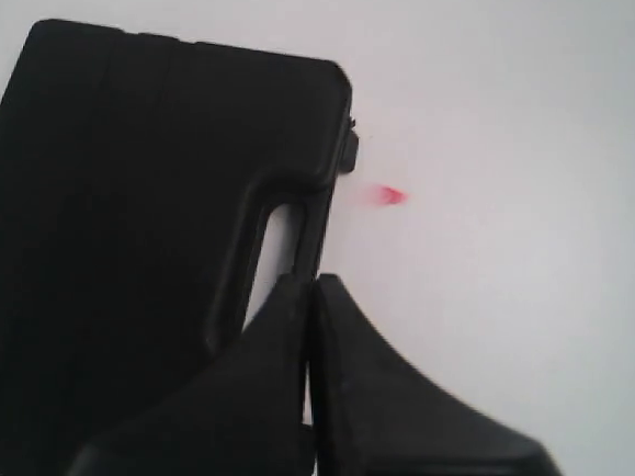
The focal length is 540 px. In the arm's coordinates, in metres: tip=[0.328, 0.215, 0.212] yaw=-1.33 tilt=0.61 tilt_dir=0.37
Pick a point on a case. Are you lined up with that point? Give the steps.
Case: pixel (139, 214)
Spot straight below the gripper: (327, 333)
Offset right in the picture ≈ -0.106 m
Offset up in the picture ≈ 0.064 m
Picture right, in the arm's axes = (cos(yaw), sin(yaw)) = (cos(-1.33), sin(-1.33)) = (0.238, -0.971)
Picture up, in the arm's axes = (-sin(yaw), cos(yaw)) = (0.971, 0.238)
Move = offset right × picture right + offset up × picture up = -0.106 × (0.238, -0.971) + 0.064 × (0.971, 0.238) = (0.037, 0.118) m
Target = tip + move = (0.328, 0.215) + (0.037, 0.118) = (0.365, 0.333) m
Distance to move = √(0.037² + 0.118²) = 0.124 m
Lined up (within 0.02 m)? 0.124 ≥ 0.02, so no
